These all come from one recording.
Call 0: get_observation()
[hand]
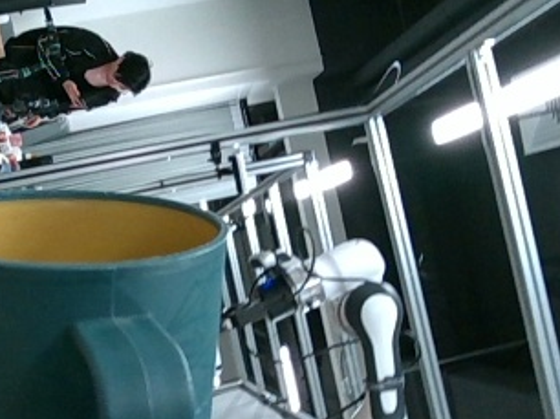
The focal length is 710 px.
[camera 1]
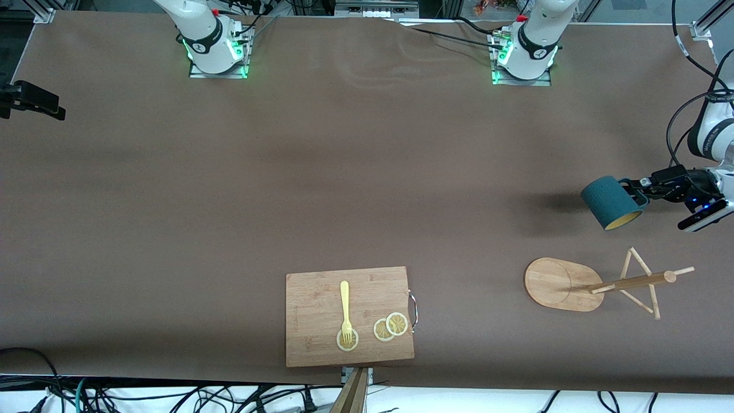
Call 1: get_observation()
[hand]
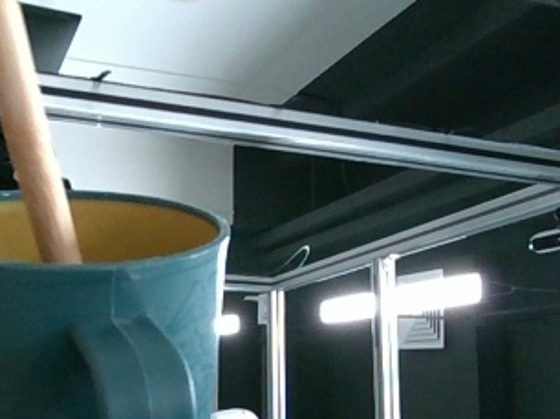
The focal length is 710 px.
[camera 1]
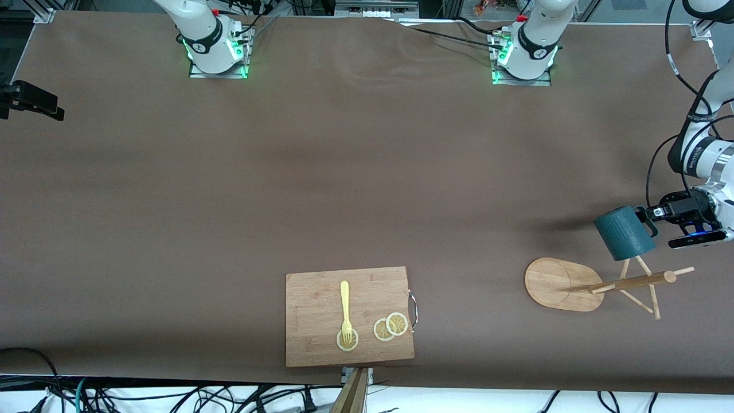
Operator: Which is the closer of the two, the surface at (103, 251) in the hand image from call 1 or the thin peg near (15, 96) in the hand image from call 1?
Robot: the thin peg near (15, 96) in the hand image from call 1
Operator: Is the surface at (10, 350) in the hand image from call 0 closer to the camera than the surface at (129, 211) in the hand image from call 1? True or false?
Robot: true
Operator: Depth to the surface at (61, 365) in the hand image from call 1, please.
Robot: 0.129 m
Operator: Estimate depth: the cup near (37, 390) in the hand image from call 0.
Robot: 0.129 m
